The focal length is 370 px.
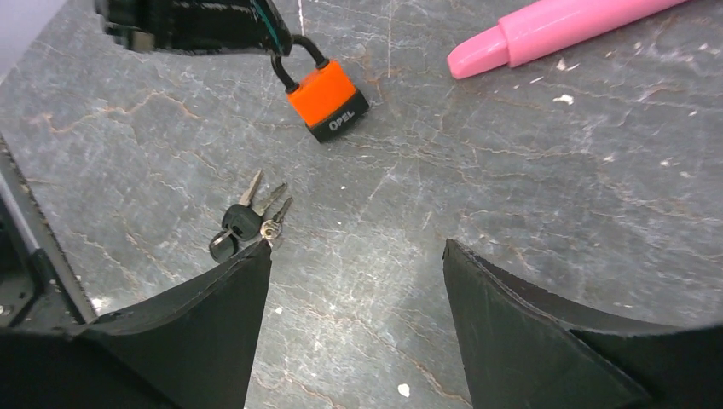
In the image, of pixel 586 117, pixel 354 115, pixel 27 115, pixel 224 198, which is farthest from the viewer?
pixel 27 115

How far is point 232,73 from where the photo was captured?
33.9cm

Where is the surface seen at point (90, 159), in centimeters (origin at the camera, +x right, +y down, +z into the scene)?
(-27.7, -4.8, 37.5)

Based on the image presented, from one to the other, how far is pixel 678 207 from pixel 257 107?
298 mm

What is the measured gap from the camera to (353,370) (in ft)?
0.742

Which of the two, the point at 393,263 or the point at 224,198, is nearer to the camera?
the point at 393,263

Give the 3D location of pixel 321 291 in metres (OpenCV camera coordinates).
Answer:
(-0.026, 0.058, 0.248)

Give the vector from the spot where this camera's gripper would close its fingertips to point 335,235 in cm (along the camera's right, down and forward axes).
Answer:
(-1.6, 0.4, 10.7)

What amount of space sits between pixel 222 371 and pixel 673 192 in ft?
0.764

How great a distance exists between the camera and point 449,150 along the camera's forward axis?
9.68 inches

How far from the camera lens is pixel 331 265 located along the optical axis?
0.251m

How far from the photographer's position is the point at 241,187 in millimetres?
297

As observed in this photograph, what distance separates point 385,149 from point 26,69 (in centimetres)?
52.0

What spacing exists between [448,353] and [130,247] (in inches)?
10.96

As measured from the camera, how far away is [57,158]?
0.397 metres

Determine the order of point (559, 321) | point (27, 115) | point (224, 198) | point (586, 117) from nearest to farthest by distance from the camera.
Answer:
point (559, 321), point (586, 117), point (224, 198), point (27, 115)

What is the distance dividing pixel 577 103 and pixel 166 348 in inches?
9.80

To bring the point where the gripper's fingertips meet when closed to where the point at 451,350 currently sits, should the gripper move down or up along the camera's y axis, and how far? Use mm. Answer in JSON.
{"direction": "down", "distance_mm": 66}

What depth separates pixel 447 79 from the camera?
0.261 m

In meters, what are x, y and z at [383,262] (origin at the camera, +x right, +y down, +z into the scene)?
(0.015, 0.036, 0.240)

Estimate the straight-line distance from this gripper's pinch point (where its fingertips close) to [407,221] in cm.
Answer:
9.8

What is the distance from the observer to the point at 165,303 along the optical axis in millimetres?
84

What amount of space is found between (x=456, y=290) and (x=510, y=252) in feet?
0.334

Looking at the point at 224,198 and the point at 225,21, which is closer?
the point at 225,21

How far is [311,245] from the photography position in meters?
0.260

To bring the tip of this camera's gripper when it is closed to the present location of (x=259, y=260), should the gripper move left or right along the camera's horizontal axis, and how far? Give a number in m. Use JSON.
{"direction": "left", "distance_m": 0.035}

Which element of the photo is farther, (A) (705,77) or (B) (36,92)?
(B) (36,92)
